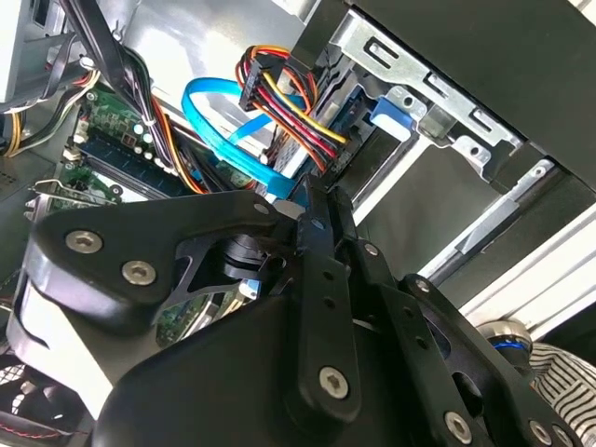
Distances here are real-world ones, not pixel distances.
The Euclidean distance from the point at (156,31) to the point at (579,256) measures 17.2 inches.
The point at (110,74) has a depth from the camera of 7.6 inches.
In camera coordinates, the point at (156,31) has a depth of 11.0 inches.
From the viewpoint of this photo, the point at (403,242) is 9.7 inches away.
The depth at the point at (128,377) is 2.3 inches.
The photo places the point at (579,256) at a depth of 14.3 inches.
